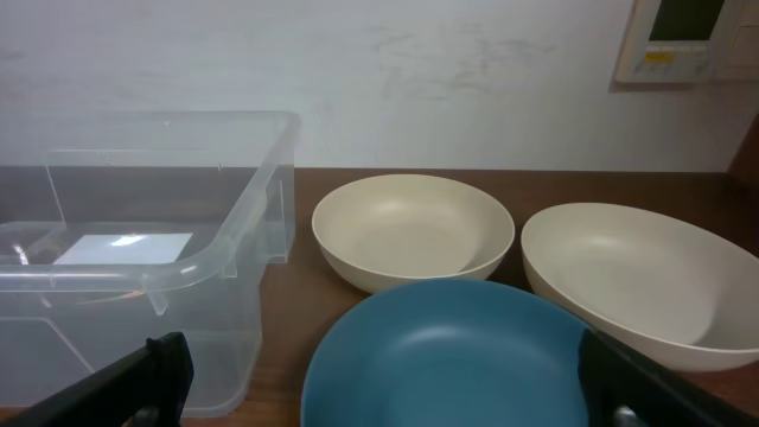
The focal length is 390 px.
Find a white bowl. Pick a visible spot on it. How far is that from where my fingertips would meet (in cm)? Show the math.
Where the fingertips would meet: at (375, 353), depth ≈ 9.5 cm
White bowl: at (409, 227), depth ≈ 46.5 cm
Forward = object depth - fingertip depth = 46.5 - 9.5 = 37.0 cm
Right of the fingertips ≈ 4.1 cm
Down from the fingertips ≈ -1.7 cm
Straight-line distance = sqrt(forward^2 + right^2 + down^2) = sqrt(37.0^2 + 4.1^2 + (-1.7)^2) = 37.3 cm
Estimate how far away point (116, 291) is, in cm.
18.0
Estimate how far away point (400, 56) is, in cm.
54.4
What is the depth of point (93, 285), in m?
0.177
